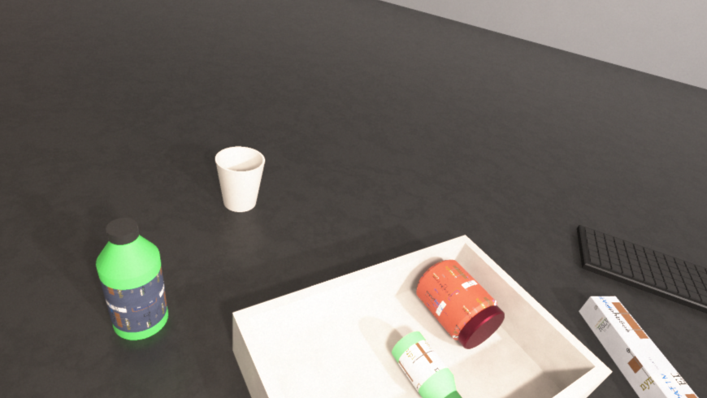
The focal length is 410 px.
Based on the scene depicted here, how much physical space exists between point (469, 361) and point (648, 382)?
0.783 feet

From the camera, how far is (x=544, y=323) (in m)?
0.553

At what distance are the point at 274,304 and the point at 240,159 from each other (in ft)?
1.083

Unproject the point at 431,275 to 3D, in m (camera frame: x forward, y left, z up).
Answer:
(0.586, -0.110, -0.109)

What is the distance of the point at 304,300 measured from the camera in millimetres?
511

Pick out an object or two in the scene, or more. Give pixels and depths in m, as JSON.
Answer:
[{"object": "bottle", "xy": [132, 281], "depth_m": 0.448}, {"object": "cup", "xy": [240, 183], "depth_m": 0.681}, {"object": "jar", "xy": [459, 303], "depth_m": 0.551}, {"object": "keyboard", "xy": [648, 270], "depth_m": 0.774}]

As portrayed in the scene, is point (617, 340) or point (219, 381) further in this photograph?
point (617, 340)

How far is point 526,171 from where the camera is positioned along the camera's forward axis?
3.405 feet

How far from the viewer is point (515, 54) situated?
1.991 meters

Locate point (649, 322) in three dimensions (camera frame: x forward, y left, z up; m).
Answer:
(0.686, -0.491, -0.205)

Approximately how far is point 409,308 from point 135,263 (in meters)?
0.376

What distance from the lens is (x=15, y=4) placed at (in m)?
1.362

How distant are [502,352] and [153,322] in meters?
0.468

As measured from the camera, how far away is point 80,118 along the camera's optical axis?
881mm

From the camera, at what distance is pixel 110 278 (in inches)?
17.34

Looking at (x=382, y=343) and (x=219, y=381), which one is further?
(x=382, y=343)

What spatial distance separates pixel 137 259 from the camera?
448 mm

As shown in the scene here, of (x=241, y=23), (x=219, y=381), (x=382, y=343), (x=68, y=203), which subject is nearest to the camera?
(x=219, y=381)
